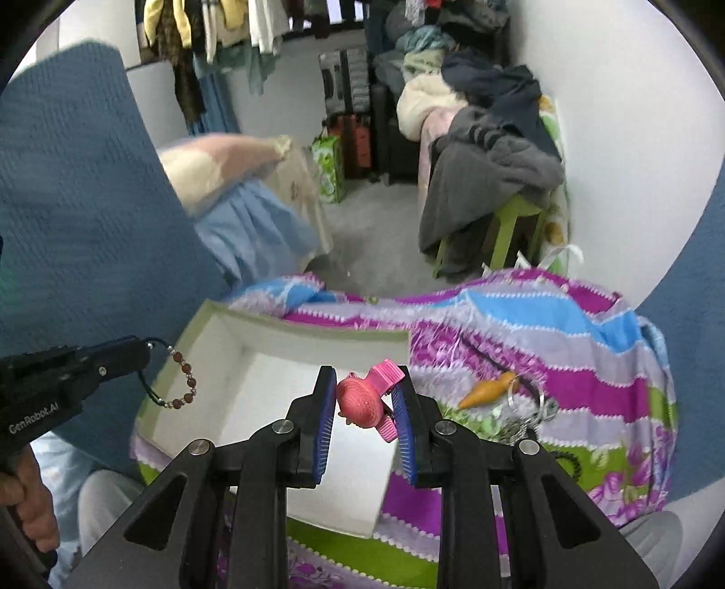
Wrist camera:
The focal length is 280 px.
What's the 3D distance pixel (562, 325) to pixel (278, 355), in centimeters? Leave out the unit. 41.7
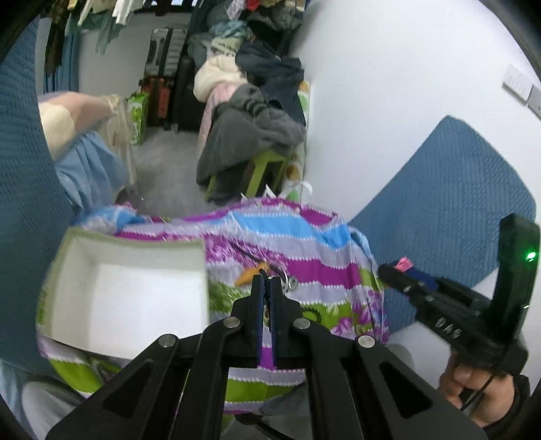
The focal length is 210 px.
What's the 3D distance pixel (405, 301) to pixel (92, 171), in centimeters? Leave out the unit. 86.6
